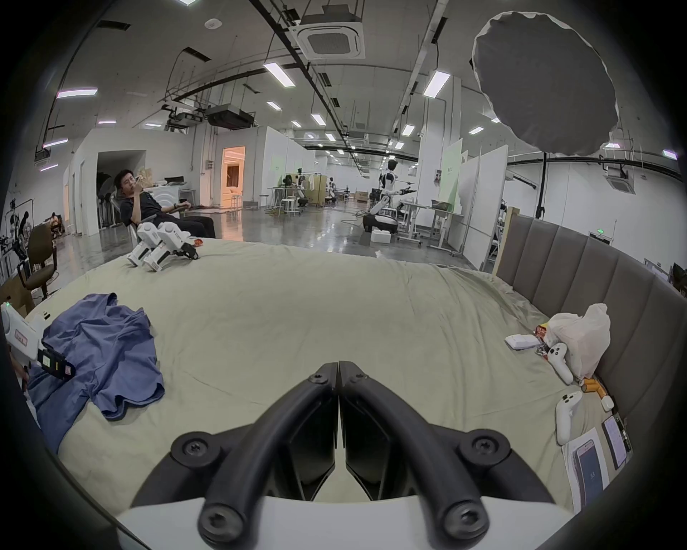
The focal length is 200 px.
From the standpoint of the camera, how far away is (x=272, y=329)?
409 mm

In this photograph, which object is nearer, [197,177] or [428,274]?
[428,274]

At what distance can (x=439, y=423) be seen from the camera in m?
0.23

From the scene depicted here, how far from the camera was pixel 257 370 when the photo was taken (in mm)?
301

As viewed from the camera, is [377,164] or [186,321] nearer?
[186,321]

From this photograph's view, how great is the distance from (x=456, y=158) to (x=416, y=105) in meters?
3.56

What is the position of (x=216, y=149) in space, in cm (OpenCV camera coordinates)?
(-464.8, -459.3, 555.2)

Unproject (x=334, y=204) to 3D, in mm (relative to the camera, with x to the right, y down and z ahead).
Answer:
(-336, -2417, 6658)

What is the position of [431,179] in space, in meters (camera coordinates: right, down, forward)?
(2.415, -2.640, 4.868)

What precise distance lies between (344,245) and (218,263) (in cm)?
252.3

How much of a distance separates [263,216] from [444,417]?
5538mm

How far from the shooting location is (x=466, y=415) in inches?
9.48

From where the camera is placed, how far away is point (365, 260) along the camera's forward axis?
0.91m

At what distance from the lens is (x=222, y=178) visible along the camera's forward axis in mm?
5902

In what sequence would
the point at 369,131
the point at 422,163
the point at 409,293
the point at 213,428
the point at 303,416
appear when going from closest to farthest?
the point at 303,416, the point at 213,428, the point at 409,293, the point at 422,163, the point at 369,131

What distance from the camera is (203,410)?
0.21 metres

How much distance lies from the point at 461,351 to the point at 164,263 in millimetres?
1063

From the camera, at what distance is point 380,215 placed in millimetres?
3952

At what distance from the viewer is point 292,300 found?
527mm

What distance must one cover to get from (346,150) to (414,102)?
290.6 cm

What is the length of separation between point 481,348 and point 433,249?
11.224 feet

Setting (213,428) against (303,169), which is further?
(303,169)

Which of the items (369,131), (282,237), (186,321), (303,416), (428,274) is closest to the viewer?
(303,416)
